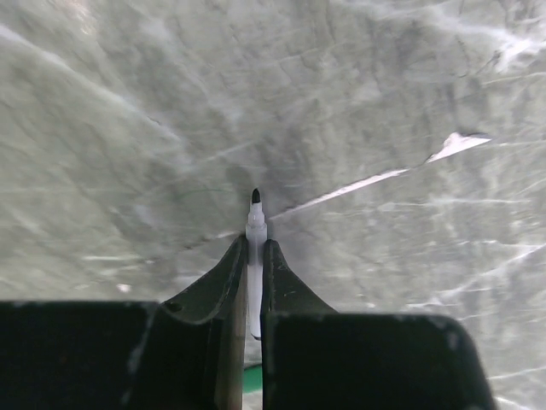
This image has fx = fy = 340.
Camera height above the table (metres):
0.12
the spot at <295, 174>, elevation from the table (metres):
0.00
